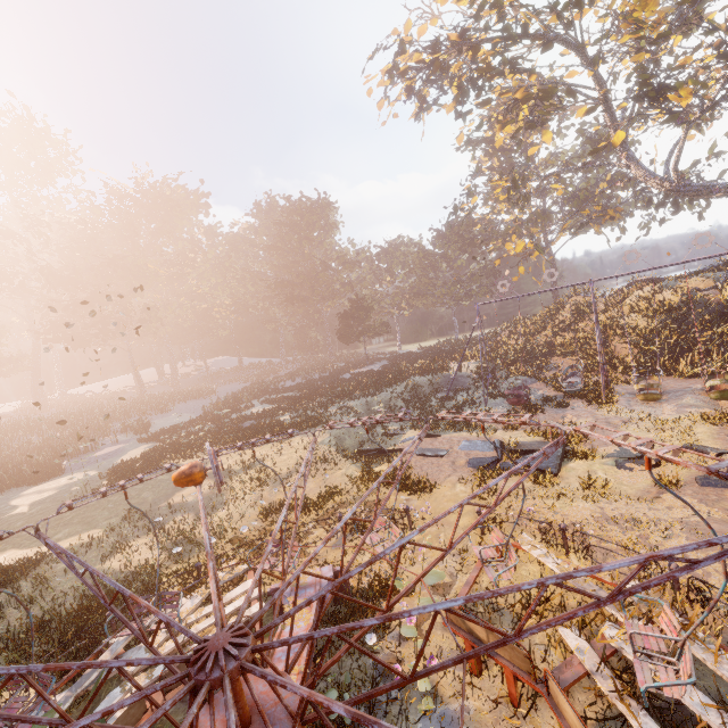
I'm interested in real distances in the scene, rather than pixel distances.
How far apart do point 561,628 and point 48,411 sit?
217ft

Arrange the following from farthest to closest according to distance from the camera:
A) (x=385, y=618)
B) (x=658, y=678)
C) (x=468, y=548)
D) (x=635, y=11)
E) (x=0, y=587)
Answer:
(x=635, y=11), (x=0, y=587), (x=468, y=548), (x=658, y=678), (x=385, y=618)

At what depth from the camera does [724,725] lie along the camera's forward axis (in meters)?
4.05

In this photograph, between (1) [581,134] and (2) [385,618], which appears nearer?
(2) [385,618]

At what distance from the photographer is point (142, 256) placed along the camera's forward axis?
51.1 m

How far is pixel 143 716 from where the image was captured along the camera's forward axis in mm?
5797

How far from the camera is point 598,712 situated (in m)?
5.06

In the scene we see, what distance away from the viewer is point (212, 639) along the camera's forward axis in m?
3.36

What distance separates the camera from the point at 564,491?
11.1 metres

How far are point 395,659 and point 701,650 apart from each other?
459 centimetres

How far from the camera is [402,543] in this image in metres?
4.16

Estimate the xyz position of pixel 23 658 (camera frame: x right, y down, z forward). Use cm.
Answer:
(-753, 650, 805)

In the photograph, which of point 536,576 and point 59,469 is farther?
point 59,469

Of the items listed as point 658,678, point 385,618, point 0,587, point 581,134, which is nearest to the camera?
point 385,618

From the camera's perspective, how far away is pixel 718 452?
1141cm

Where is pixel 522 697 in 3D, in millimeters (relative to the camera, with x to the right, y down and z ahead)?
(2416, 5084, 5543)

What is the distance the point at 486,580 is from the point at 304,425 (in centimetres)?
1478

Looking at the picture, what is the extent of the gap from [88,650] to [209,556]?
20.8 ft

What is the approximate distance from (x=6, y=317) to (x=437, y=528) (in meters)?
85.5

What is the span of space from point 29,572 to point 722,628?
17.2 metres

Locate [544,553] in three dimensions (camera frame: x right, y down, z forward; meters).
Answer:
(3.67, 3.85, 7.41)

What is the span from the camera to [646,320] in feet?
76.9

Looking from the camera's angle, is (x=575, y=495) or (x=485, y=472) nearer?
(x=575, y=495)
